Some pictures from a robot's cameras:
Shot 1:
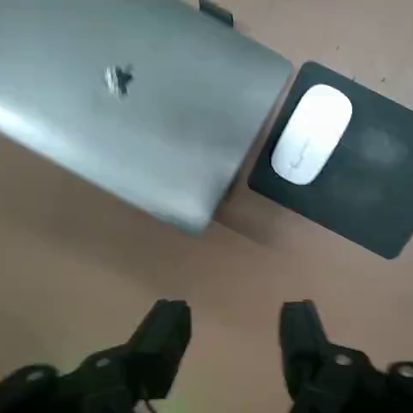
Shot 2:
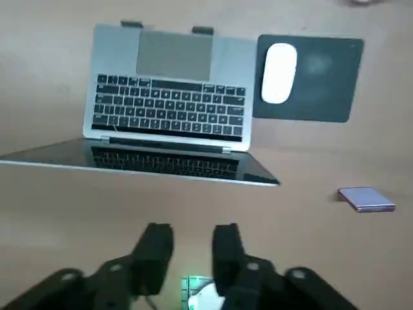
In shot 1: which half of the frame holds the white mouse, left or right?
right
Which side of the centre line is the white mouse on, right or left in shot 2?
right
